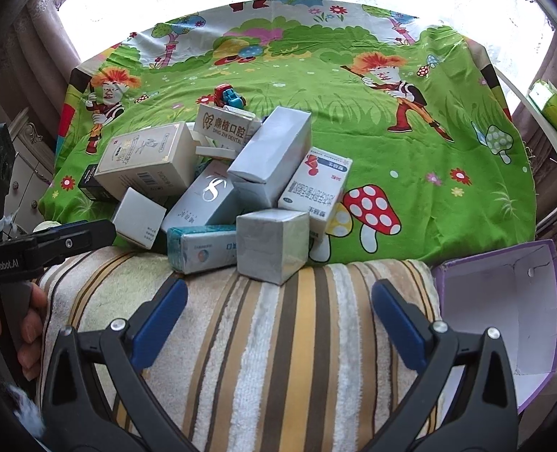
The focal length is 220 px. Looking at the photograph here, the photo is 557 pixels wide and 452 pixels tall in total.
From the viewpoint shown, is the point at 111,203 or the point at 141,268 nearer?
the point at 141,268

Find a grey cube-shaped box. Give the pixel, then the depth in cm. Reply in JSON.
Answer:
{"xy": [273, 244], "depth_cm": 12.9}

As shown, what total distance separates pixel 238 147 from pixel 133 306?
147 mm

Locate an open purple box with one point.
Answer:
[500, 314]

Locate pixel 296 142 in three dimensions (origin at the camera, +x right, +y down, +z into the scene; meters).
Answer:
(0.014, -0.066, 0.167)

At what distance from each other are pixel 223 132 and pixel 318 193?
0.101 metres

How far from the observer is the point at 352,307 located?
0.114 m

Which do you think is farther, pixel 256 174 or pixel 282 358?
pixel 256 174

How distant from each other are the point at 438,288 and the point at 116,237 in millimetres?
342

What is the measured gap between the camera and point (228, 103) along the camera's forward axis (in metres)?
0.272

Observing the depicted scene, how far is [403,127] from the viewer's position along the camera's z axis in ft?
0.816

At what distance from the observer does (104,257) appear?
0.151m

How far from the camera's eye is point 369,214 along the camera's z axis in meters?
0.200

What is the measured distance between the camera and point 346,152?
0.774 feet

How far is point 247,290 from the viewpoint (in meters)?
0.130

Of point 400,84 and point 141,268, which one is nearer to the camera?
point 141,268

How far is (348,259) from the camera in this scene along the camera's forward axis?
0.184 meters

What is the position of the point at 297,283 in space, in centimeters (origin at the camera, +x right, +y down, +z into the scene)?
(1.2, 3.6, 13.6)

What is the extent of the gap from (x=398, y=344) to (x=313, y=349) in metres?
0.041
